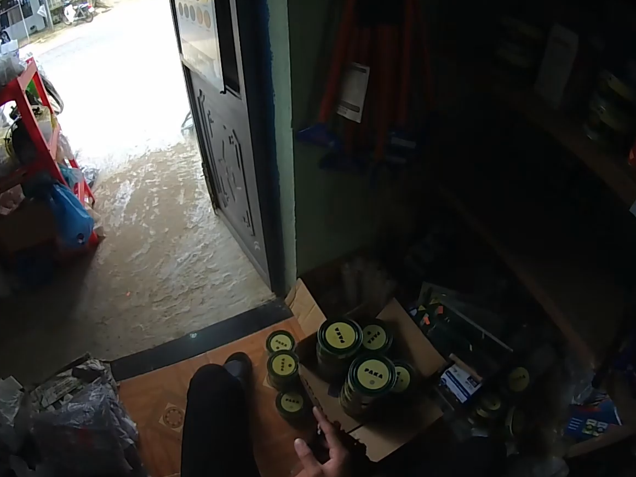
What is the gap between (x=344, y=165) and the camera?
813 mm

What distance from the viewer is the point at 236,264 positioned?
1.443m

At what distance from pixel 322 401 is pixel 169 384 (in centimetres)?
56.8

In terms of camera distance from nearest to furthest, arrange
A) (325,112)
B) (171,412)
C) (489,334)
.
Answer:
(325,112) → (489,334) → (171,412)

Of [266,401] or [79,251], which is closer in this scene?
[266,401]

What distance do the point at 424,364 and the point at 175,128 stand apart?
2191mm

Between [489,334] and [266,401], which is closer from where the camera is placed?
[489,334]

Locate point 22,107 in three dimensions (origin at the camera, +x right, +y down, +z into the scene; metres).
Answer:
(-1.110, -0.489, 0.834)

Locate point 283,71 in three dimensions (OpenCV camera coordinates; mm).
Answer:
(-62, -322, 591)

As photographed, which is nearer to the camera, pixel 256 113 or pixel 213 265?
pixel 256 113

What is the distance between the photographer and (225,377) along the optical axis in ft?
2.024

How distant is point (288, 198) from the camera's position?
85.0 cm

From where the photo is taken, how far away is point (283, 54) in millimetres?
561

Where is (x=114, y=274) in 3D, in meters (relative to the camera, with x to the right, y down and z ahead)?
(-0.927, 0.179, 1.345)

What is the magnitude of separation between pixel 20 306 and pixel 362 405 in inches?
64.01

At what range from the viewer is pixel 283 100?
0.649m

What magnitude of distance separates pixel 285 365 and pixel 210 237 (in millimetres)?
783

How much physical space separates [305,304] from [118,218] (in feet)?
3.829

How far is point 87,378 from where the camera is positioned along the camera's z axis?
3.025 ft

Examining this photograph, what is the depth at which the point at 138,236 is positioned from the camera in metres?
1.490

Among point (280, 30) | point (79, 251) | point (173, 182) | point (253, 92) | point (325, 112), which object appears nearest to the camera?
point (280, 30)

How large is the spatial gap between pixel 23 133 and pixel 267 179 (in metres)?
1.017

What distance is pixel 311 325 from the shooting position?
1.050 meters
